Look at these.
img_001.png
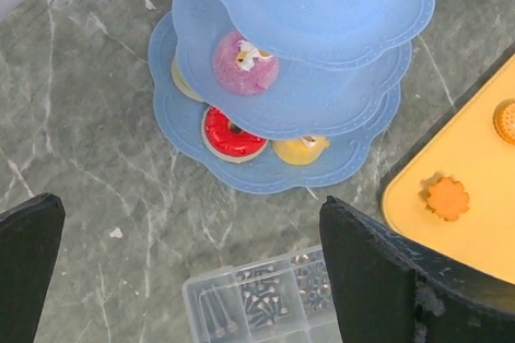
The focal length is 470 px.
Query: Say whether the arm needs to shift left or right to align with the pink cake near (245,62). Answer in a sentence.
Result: For the pink cake near (245,62), it's right.
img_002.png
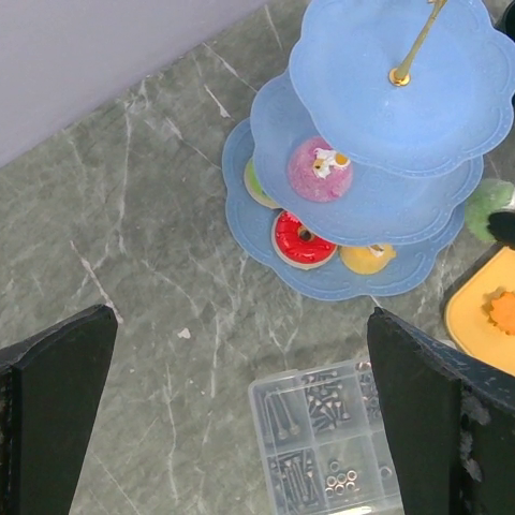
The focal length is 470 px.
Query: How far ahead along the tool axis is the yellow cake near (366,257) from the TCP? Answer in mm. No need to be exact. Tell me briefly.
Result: Looks like 218mm.
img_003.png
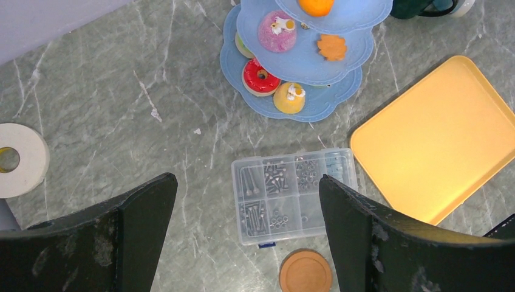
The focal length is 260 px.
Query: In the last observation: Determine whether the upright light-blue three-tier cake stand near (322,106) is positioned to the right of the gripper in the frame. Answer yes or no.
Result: Yes
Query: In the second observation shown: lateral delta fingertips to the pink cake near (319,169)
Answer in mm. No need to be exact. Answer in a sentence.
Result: I'd say 54mm right.
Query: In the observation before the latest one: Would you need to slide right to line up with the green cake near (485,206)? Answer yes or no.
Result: Yes
